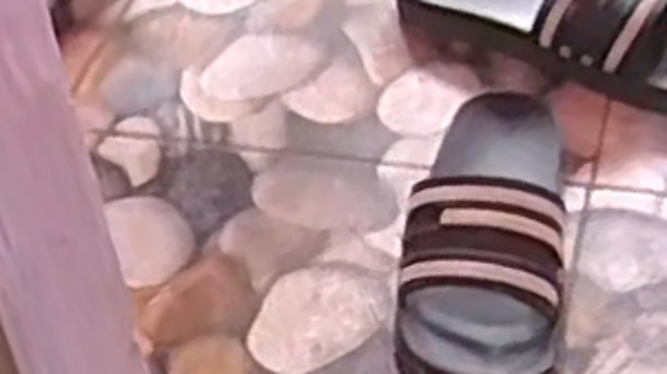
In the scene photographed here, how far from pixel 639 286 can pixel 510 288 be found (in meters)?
0.095

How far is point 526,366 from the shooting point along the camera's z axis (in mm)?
786

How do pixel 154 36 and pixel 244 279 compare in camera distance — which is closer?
pixel 244 279

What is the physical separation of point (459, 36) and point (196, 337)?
33.5 cm

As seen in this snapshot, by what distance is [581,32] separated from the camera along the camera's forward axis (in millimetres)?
989

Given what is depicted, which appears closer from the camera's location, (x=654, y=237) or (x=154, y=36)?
(x=654, y=237)

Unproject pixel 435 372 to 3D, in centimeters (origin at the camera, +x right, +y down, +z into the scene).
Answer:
(5.9, 10.8, 81.0)

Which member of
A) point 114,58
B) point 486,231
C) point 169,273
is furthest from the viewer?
point 114,58

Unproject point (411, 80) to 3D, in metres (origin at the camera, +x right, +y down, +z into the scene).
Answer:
(0.057, -0.078, 1.026)

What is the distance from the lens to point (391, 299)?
86.1cm

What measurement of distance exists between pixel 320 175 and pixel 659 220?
23.1 centimetres

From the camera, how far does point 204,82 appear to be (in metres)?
1.049

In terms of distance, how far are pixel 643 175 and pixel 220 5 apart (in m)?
0.389

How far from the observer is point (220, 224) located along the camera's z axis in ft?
3.079

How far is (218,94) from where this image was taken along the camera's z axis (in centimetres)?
104.0

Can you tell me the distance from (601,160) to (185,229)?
28.5 centimetres

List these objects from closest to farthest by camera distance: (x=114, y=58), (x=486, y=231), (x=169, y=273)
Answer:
(x=486, y=231) → (x=169, y=273) → (x=114, y=58)

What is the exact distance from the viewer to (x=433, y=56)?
1.048 metres

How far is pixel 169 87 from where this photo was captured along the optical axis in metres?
1.053

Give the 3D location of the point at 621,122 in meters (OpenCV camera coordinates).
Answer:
(0.202, -0.045, 0.970)

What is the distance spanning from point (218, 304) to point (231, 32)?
0.293 metres

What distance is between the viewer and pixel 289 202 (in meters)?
0.951

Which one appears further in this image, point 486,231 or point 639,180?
point 639,180
